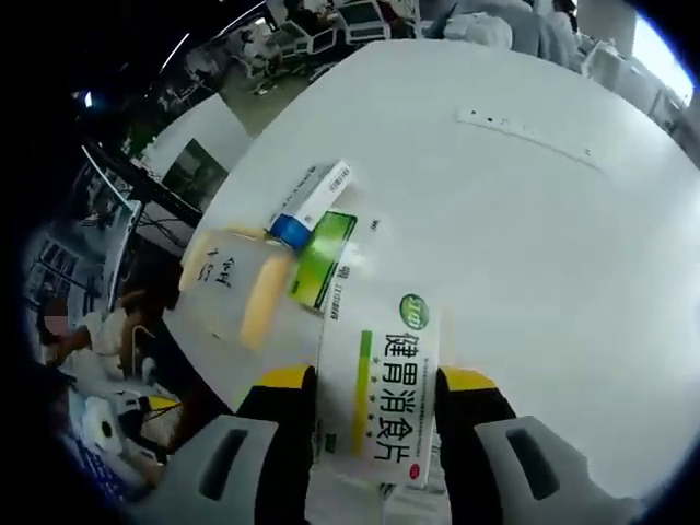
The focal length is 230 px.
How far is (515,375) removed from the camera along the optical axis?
0.189 metres

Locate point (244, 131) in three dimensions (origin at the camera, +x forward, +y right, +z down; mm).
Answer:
(1439, -1051, -1097)

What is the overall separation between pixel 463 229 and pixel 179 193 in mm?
2637

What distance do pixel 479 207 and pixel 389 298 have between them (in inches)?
8.54

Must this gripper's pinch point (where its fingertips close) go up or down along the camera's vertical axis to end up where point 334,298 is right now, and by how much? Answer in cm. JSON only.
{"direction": "up", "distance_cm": 4.0}

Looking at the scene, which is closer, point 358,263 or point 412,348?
point 412,348

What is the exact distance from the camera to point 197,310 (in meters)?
0.305

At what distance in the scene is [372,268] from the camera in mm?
264

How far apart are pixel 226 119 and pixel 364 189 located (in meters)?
1.792

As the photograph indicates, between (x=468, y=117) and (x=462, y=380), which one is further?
(x=468, y=117)

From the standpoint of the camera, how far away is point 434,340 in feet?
0.346

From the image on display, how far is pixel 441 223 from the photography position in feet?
0.883

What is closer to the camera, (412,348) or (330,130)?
(412,348)

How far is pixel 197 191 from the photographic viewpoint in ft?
5.515

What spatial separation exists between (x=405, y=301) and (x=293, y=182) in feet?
1.087

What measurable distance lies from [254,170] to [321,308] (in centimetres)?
36.3

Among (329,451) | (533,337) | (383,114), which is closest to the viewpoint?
(329,451)

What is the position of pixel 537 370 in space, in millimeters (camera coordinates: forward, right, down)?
(184, 175, 111)

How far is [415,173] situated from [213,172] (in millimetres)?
1995

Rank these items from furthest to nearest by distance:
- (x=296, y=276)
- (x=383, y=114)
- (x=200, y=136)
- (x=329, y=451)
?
(x=200, y=136), (x=383, y=114), (x=296, y=276), (x=329, y=451)

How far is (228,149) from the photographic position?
1.390 metres

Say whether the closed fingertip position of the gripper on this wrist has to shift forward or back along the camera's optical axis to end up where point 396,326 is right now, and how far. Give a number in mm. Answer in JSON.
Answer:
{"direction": "back", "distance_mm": 20}

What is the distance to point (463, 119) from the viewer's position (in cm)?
32.8

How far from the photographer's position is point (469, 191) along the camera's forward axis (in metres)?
0.275

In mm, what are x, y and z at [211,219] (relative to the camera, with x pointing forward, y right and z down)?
(399, -344, -101)

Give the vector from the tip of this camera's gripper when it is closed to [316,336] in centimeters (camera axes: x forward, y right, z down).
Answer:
(13.0, -7.8, 2.6)

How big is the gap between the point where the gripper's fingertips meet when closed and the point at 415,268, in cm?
14.5
